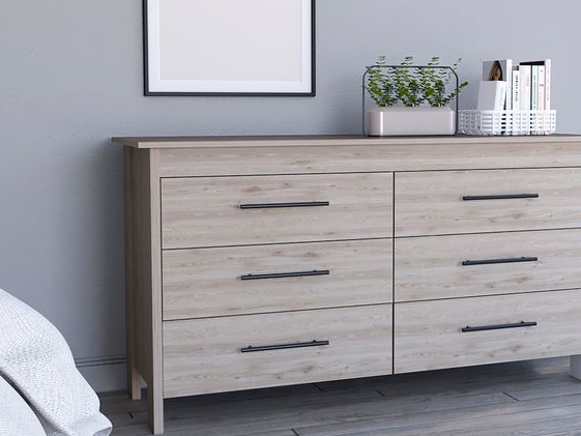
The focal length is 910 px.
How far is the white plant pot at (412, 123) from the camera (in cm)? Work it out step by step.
Edges: (368, 122), (456, 121)
Actual span ≈ 29.0 cm
Apparent span = √((456 - 368)² + (122 - 121)²) = 88 px
Depth = focal length × actual span / apparent span = 910 × 29.0 / 88 = 299.9 cm
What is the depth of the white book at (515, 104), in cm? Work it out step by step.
Edges: (515, 67), (515, 135)
Actual span ≈ 23.8 cm
Apparent span = 135 - 67 = 68 px
Depth = focal length × actual span / apparent span = 910 × 23.8 / 68 = 318.5 cm
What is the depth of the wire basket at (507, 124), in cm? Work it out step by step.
Edges: (458, 122), (556, 122)
Actual span ≈ 34.2 cm
Apparent span = 556 - 458 = 98 px
Depth = focal length × actual span / apparent span = 910 × 34.2 / 98 = 317.6 cm
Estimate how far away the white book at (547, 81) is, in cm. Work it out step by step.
Edges: (547, 58), (547, 110)
Actual span ≈ 18.4 cm
Apparent span = 110 - 58 = 52 px
Depth = focal length × actual span / apparent span = 910 × 18.4 / 52 = 322.0 cm
